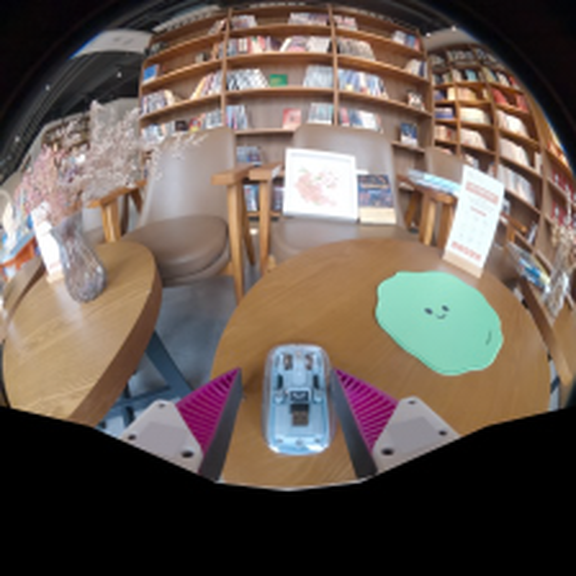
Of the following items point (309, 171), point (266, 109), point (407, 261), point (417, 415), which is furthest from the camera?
point (266, 109)

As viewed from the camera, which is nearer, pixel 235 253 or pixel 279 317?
pixel 279 317

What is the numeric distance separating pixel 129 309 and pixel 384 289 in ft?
1.25

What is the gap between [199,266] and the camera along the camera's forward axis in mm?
635

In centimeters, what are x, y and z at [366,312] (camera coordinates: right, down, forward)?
(10.2, 3.3, 28.1)

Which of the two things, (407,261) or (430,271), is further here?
(407,261)

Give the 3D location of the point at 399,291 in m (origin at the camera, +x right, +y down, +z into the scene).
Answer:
(0.169, 0.007, 0.313)

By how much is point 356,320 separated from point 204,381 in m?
0.69

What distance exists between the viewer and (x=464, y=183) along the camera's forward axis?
1.007 ft

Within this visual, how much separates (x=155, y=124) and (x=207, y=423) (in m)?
2.45

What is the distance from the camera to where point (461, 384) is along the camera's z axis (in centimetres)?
17.9

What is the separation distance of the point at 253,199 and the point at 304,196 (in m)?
1.23

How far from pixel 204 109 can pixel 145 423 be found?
2227 millimetres

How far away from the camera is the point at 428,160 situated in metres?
0.79

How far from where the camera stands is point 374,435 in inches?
2.94

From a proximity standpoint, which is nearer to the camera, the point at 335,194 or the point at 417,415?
the point at 417,415

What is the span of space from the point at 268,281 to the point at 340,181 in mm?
677

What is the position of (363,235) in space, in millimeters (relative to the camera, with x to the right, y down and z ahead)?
(253, -174, 713)

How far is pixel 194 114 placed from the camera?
1.43m

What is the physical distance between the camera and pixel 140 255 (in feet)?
1.33

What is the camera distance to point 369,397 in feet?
0.36

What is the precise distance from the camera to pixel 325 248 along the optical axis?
0.42 m

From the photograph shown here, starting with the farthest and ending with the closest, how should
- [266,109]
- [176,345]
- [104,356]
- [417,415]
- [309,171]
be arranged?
[266,109], [176,345], [309,171], [104,356], [417,415]
